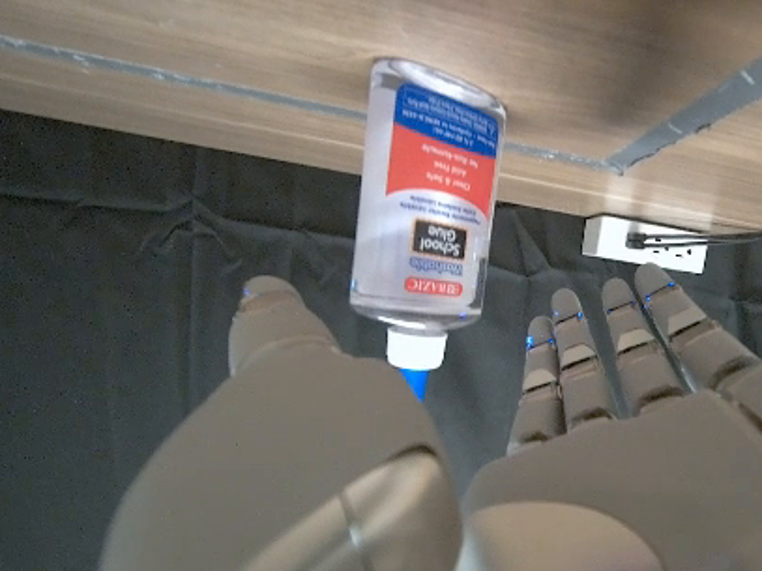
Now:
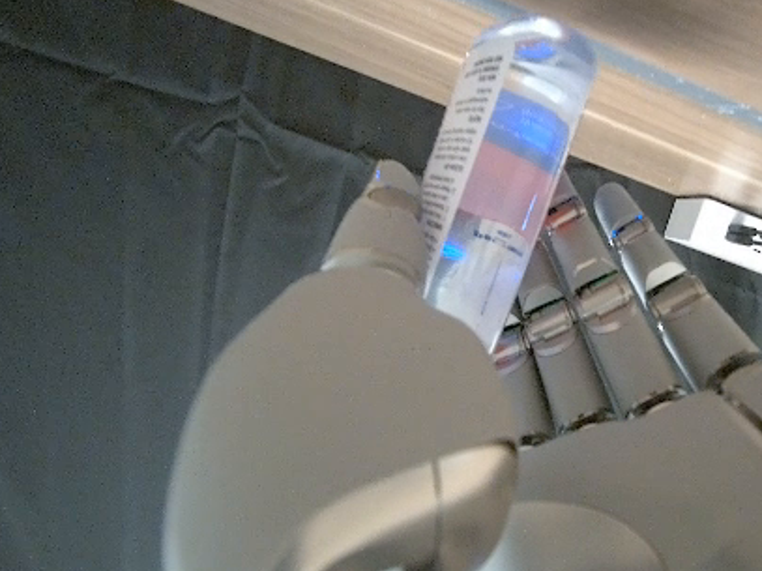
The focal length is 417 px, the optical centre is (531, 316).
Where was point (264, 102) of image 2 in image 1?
[214, 201]
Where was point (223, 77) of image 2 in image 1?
[176, 187]
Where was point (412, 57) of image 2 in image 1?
[324, 148]
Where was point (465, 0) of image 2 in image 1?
[333, 113]
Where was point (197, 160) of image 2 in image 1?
[161, 260]
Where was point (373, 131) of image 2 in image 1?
[310, 209]
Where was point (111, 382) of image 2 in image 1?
[101, 474]
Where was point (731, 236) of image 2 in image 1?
[628, 243]
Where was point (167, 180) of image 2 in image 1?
[135, 283]
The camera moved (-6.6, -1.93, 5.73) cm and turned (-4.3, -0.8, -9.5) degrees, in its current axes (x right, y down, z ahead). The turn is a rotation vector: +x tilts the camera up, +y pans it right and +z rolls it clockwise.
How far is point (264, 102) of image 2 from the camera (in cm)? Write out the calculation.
In image 1: (214, 201)
Lens distortion: small, but non-square pixels can throw off triangulation
Depth by eye ≈ 42.0 cm
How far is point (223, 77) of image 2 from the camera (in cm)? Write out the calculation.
In image 1: (176, 187)
Lens distortion: small, but non-square pixels can throw off triangulation
Depth by eye ≈ 41.3 cm
